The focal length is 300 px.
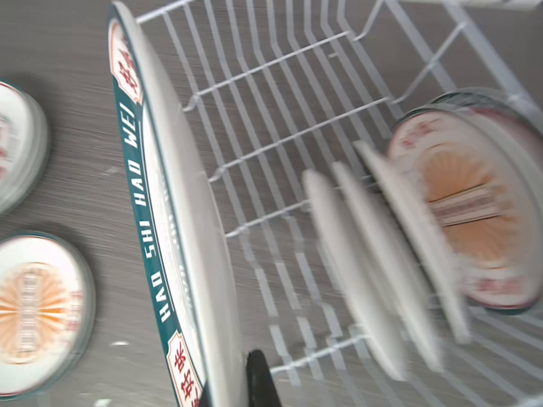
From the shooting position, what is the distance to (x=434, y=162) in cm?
28.1

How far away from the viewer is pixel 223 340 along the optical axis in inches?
2.90

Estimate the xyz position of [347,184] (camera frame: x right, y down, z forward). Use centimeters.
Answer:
(5.7, -1.4, 23.9)

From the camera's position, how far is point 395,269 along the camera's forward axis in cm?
21.2

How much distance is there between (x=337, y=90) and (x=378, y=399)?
1.155ft

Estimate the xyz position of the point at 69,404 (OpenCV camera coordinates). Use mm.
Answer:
(-240, 222, 338)

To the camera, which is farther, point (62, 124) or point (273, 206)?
point (62, 124)

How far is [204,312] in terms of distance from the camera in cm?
7.2

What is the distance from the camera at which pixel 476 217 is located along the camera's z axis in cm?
25.7

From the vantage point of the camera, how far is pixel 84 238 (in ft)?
1.27

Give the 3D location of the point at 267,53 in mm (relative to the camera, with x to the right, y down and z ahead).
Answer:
(-9, -212, 447)

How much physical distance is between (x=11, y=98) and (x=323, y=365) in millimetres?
535

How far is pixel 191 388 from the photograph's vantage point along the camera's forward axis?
0.15m

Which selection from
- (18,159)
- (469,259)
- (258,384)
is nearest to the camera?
(258,384)

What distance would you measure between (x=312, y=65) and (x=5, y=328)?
51.6cm

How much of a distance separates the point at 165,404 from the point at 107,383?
2.93 inches

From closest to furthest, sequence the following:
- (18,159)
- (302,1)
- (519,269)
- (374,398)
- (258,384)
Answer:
(258,384) → (519,269) → (374,398) → (18,159) → (302,1)

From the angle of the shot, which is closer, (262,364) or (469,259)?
(262,364)

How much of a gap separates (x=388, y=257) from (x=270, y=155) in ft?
0.73

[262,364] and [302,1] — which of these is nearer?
[262,364]

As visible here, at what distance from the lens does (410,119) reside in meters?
0.29

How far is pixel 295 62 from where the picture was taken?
0.44m

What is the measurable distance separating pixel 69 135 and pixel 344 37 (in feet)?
1.44
